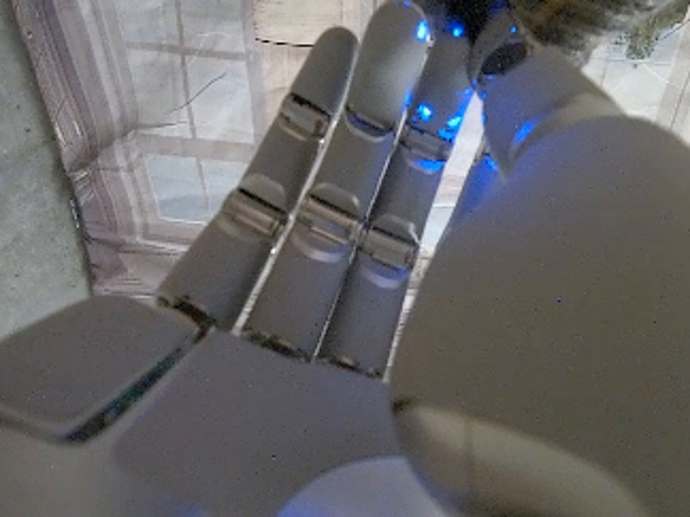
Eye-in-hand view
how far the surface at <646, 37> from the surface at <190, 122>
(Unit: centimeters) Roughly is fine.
61

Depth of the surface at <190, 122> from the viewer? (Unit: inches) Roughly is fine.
28

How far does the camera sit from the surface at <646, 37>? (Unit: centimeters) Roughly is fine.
53

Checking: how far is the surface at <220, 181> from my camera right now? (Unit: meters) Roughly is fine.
0.75

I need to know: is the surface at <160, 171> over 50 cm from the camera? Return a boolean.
true

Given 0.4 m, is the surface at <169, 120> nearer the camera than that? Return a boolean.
false

